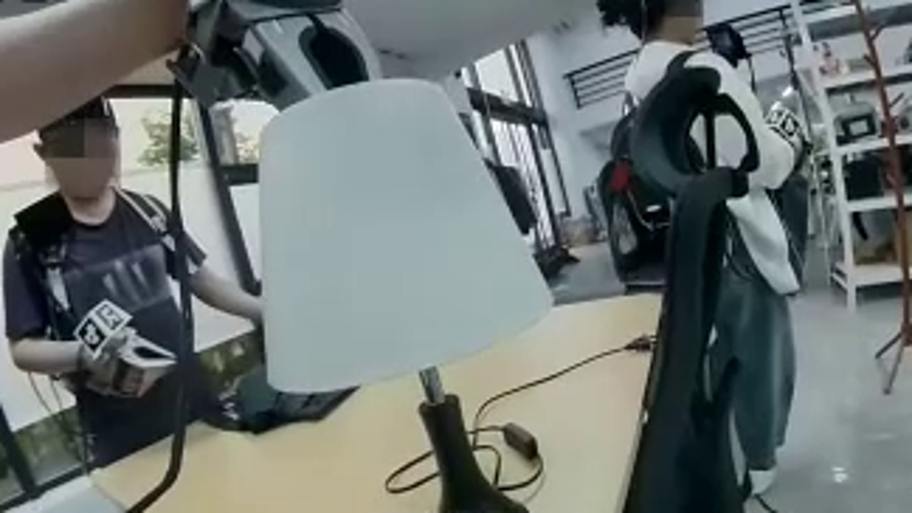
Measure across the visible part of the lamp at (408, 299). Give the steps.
True size ≈ 17.1 cm
Edge pixels: (267, 303), (548, 296)
Size in the image = √((548 − 267)² + (303 − 296)²) = 281 px
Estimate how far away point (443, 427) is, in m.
0.33
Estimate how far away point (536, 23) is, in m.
3.60
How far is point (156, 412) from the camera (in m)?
0.85
